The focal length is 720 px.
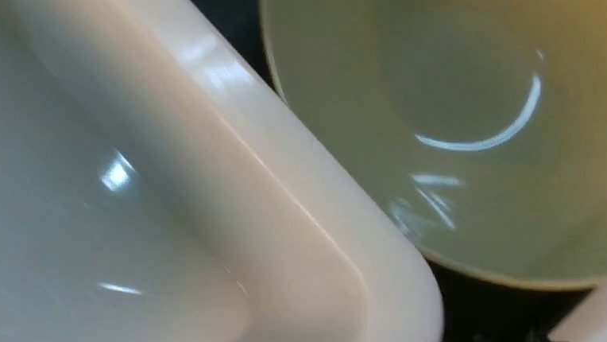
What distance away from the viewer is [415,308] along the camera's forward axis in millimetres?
211

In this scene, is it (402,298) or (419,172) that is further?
(419,172)

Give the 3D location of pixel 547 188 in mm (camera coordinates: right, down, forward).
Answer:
(111, 8, 340)

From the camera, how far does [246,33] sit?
0.375 m

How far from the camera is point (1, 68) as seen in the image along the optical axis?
35.4cm

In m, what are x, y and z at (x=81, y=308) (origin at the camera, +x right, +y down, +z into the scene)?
(-0.106, 0.065, 0.333)

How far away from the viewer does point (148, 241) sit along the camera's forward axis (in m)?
0.344

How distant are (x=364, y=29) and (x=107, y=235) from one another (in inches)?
6.35

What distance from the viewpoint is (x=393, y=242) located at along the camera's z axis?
215 millimetres

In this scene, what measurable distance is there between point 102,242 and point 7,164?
0.201 feet

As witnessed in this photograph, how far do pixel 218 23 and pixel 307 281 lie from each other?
0.173 m

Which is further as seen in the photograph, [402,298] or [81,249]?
[81,249]

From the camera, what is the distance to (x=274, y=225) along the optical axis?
0.796ft

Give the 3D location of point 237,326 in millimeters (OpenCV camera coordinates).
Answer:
(-32, 75, 340)

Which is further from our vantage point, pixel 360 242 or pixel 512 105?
pixel 512 105

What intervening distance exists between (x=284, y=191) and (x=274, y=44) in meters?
0.093

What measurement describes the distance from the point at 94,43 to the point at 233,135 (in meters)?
0.082

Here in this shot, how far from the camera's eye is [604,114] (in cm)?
35.2

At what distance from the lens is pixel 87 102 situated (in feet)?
1.132

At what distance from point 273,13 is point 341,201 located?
0.108 meters

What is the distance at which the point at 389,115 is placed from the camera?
362 mm
